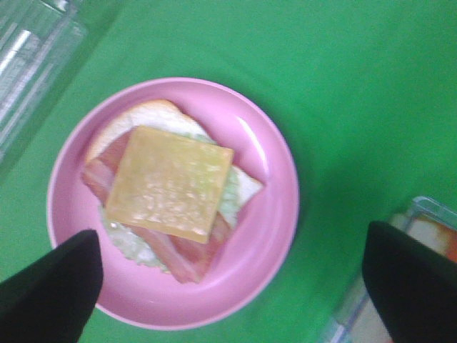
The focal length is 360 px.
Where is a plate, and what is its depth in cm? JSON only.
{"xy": [141, 296], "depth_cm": 30.9}
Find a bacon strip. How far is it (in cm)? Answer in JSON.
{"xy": [188, 259], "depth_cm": 29.3}
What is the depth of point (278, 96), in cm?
33.1
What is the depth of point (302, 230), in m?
0.325
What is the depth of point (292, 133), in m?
0.329
